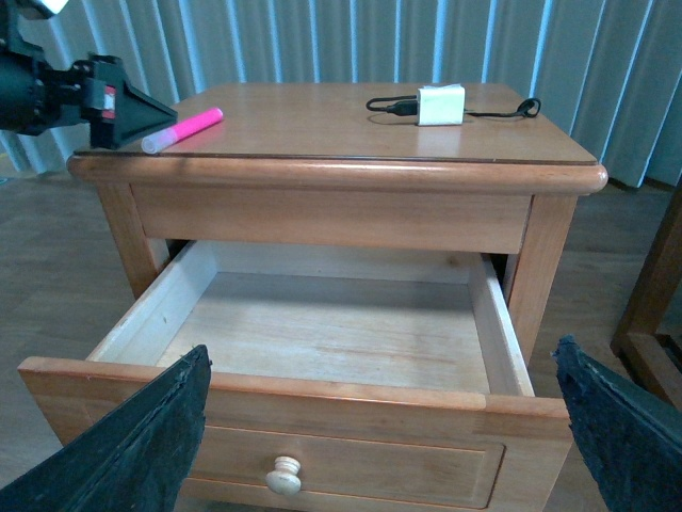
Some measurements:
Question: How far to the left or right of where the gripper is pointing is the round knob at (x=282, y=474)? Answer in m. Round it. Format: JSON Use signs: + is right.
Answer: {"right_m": -0.05}

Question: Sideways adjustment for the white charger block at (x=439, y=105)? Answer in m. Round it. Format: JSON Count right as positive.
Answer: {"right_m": 0.10}

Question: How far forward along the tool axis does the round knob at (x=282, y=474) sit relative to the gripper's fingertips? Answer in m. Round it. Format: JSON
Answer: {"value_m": 0.10}

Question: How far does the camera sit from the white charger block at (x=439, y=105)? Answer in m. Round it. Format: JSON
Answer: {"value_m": 0.45}

